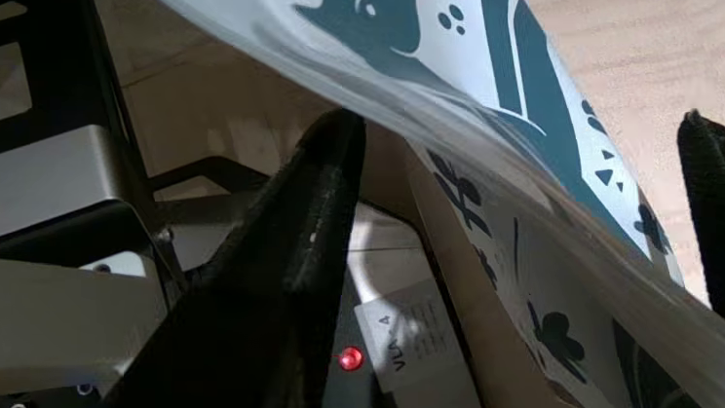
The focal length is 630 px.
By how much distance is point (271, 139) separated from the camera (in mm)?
1113

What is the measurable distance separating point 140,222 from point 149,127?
793 millimetres

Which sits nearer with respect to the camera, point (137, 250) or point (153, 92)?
point (137, 250)

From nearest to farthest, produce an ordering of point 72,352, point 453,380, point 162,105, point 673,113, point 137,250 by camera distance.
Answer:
point 673,113
point 72,352
point 137,250
point 453,380
point 162,105

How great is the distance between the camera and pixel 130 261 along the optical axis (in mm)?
407

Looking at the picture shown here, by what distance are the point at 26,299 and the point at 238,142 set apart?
85.9cm

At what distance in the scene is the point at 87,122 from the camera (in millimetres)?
430

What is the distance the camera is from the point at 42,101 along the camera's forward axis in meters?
0.437

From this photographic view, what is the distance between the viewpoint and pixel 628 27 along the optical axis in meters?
0.244

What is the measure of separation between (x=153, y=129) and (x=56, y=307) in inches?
36.05

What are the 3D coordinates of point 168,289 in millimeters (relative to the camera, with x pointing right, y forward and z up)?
(-119, 426, -53)

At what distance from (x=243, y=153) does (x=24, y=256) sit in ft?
2.336

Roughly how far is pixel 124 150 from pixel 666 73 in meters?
0.341

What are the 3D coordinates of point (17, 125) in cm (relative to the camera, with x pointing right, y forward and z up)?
(-21.6, 43.5, 5.2)

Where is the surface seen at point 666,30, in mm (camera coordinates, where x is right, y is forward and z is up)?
(127, 241, 72)

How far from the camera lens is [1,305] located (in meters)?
0.261

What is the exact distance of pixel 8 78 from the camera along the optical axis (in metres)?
0.449

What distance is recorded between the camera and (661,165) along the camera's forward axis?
231 millimetres

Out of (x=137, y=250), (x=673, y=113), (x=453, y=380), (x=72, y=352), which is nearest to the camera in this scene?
(x=673, y=113)

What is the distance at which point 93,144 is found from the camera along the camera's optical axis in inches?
16.58

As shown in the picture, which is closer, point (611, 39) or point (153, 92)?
point (611, 39)

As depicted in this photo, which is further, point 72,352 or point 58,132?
point 58,132

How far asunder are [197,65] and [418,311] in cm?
67.5
